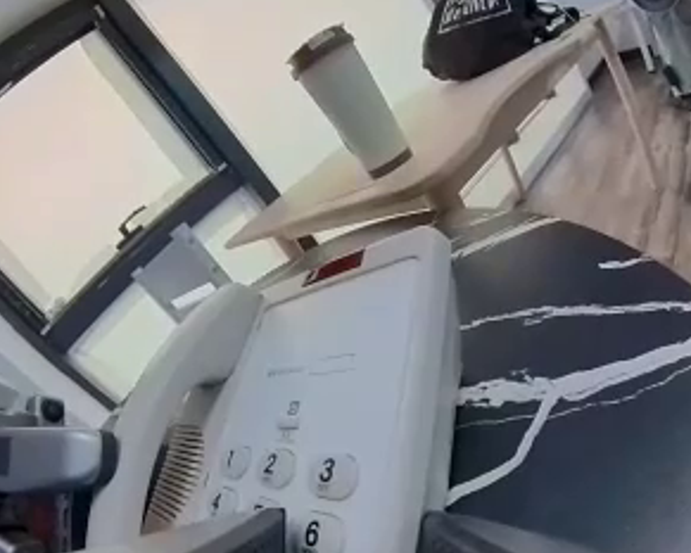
Question: Identify the one closer to the camera: point (x=492, y=414) or the keypad located at (x=307, y=544).
Answer: The keypad located at (x=307, y=544)

Question: Say how far the keypad located at (x=307, y=544) is from point (x=623, y=528).
Answer: 9.9 centimeters

Question: What's farther from the viewpoint: point (x=473, y=226) or point (x=74, y=354)?
Answer: Point (x=74, y=354)

Question: Using depth, how far is point (x=74, y=354) from point (x=568, y=352)?
Answer: 133.8 centimeters

